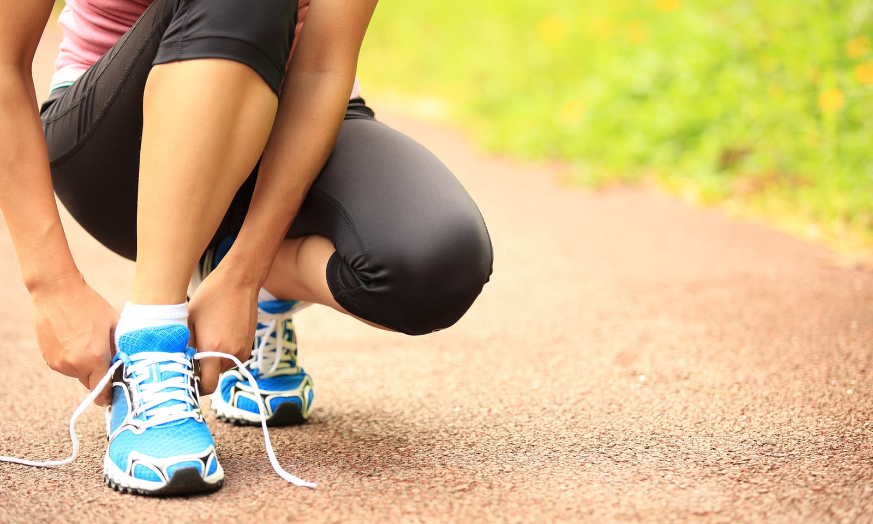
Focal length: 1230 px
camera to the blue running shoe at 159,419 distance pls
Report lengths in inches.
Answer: Approx. 43.0in.
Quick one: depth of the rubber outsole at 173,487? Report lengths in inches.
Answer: Approx. 42.3in.
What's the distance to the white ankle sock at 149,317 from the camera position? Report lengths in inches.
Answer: Approx. 43.3in.
